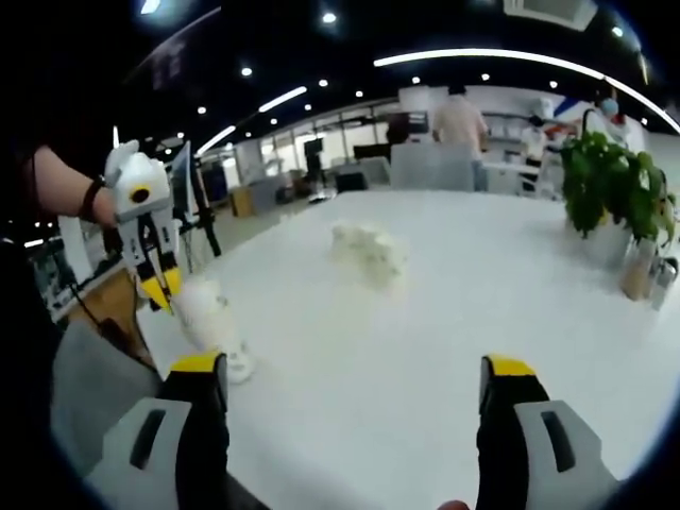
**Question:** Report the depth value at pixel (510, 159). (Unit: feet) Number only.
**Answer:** 10.8

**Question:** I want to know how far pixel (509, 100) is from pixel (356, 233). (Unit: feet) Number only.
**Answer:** 16.3

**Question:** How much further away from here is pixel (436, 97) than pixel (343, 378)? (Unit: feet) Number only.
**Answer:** 11.1

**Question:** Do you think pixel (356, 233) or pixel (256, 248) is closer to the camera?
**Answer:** pixel (356, 233)

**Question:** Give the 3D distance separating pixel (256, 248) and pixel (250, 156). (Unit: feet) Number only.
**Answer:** 18.9

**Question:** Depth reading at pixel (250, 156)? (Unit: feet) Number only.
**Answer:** 16.9

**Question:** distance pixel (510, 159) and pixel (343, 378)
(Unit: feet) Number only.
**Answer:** 15.9

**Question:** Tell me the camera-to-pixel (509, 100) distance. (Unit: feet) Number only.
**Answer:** 9.1

